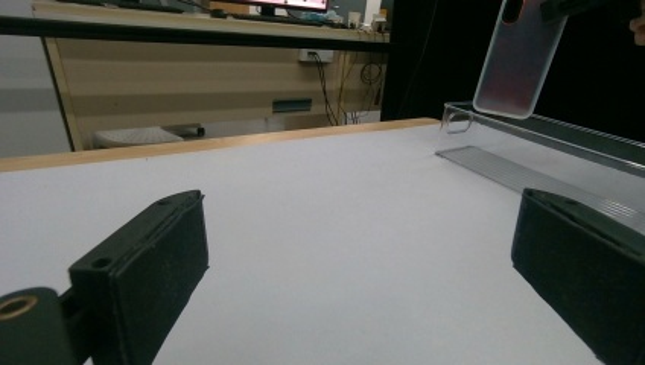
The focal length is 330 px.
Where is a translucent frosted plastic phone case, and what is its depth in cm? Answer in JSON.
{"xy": [525, 40], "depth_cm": 40.4}
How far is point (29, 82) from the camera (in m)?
1.054
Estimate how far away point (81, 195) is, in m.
0.295
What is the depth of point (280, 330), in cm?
19.0
